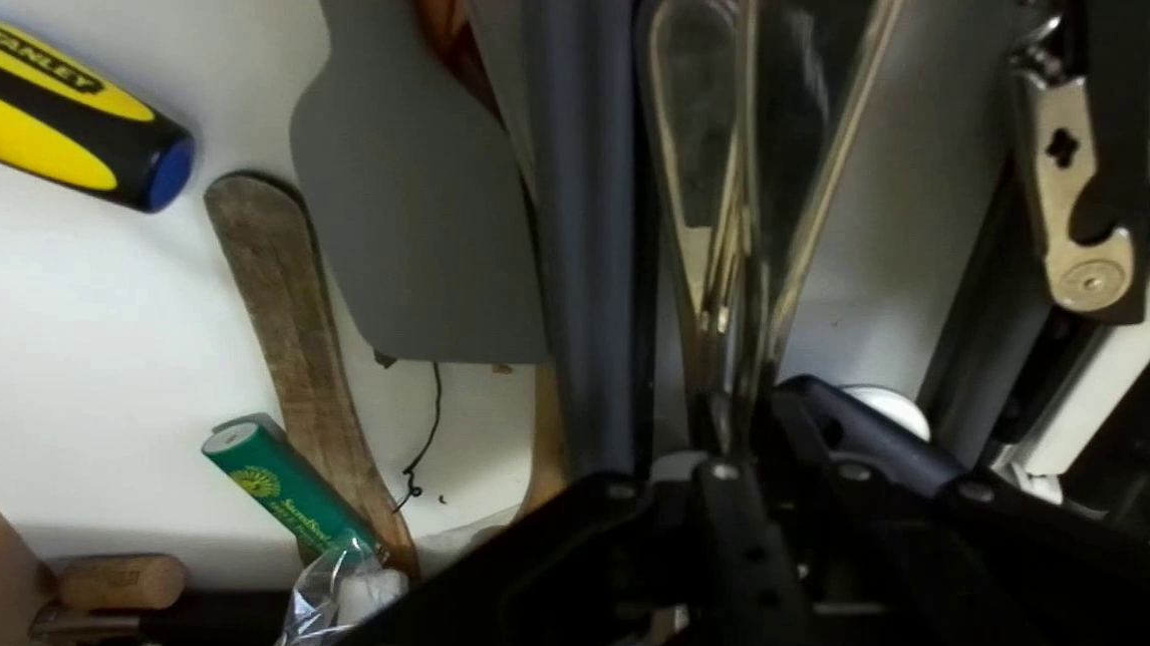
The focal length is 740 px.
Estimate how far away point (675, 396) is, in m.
0.227
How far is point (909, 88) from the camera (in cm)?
16.2
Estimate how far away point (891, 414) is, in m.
0.220
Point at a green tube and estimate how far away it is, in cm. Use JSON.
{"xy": [254, 457], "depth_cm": 24.9}
